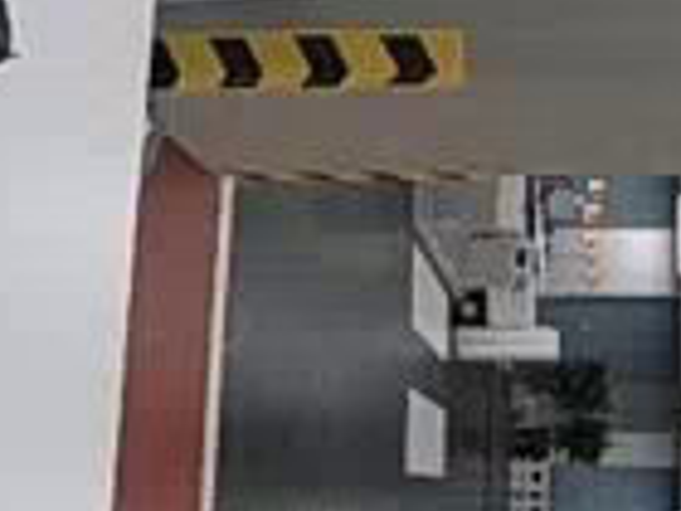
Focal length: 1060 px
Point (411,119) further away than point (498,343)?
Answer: no
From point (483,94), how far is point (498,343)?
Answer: 23.0 ft
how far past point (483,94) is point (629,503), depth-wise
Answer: 39.0 ft
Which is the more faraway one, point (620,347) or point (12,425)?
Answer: point (620,347)
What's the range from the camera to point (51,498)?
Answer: 1.6 ft
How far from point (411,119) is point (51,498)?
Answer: 6.9 ft
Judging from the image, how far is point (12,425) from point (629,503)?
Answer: 48.5 ft
